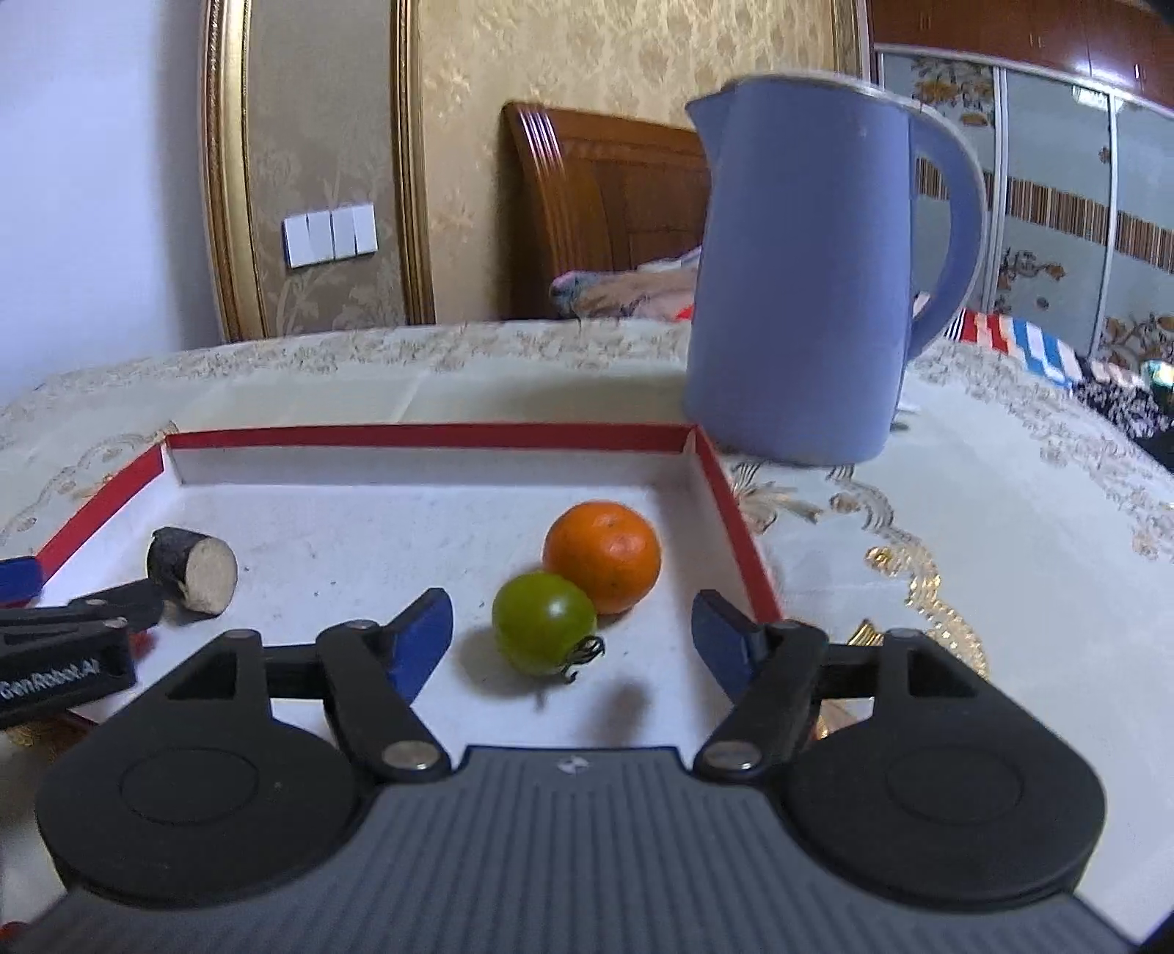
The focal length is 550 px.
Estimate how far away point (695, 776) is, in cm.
5.5
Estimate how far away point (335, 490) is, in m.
0.28
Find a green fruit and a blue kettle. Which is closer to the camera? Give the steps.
Green fruit: at (544, 621), depth ≈ 16.7 cm
Blue kettle: at (805, 339), depth ≈ 28.6 cm
Compare the depths: 16.7 < 28.6
Answer: green fruit
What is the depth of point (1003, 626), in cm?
18.1
